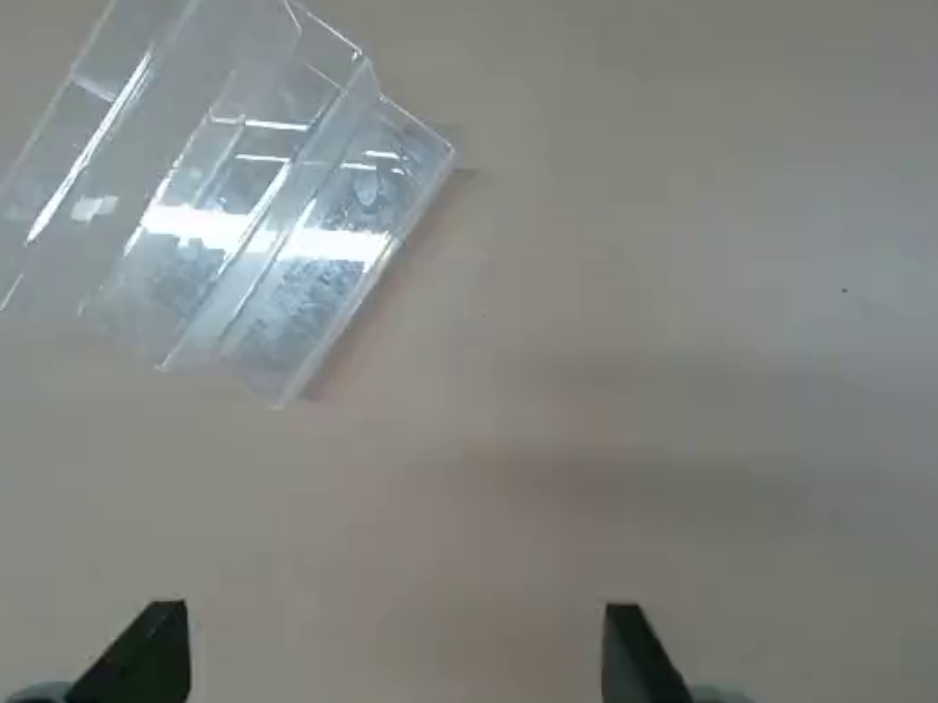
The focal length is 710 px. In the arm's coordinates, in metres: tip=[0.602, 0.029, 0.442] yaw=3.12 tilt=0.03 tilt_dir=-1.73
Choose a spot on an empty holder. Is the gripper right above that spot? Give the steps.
Empty holder: pixel (208, 247)
Where the gripper would land: (434, 393)
Offset right in the picture ≈ -0.146 m
Offset up in the picture ≈ 0.111 m
Picture right, in the arm's axes = (cos(yaw), sin(yaw)) = (cos(3.12), sin(3.12)) = (-1.000, 0.022)
Picture up, in the arm's axes = (-sin(yaw), cos(yaw)) = (-0.022, -1.000)
Move = offset right × picture right + offset up × picture up = -0.146 × (-1.000, 0.022) + 0.111 × (-0.022, -1.000) = (0.144, -0.114) m
New position = tip + move = (0.602, 0.029) + (0.144, -0.114) = (0.746, -0.085) m
Length of the move = √(0.144² + (-0.114)²) = 0.184 m
Lined up (within 0.02 m)? 0.184 ≥ 0.02, so no
